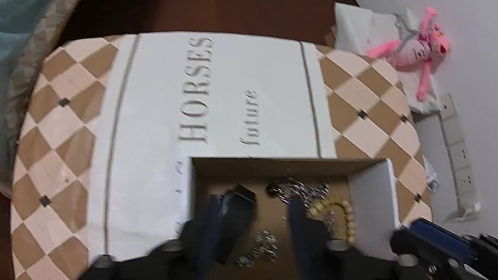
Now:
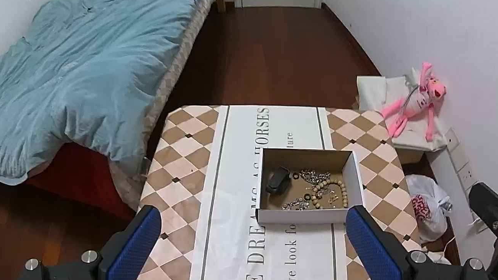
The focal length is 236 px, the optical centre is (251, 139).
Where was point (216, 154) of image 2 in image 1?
[106, 142]
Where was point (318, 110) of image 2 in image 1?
[304, 47]
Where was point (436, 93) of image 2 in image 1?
[442, 48]
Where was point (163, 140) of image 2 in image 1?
[29, 114]
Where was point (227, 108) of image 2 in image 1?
[137, 38]
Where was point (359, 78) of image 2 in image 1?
[337, 6]
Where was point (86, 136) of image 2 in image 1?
out of view
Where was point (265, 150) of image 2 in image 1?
[196, 159]
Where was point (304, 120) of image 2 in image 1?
[278, 65]
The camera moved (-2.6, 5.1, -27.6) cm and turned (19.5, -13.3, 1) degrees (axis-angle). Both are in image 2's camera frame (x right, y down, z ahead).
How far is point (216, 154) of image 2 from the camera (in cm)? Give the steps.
Match in image 1: (106, 142)
Lens distortion: too large to triangulate
Estimated depth ≈ 50.8 cm
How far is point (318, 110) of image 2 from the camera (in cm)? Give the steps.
Match in image 1: (304, 47)
Lens distortion: too large to triangulate
Estimated depth ≈ 58.9 cm
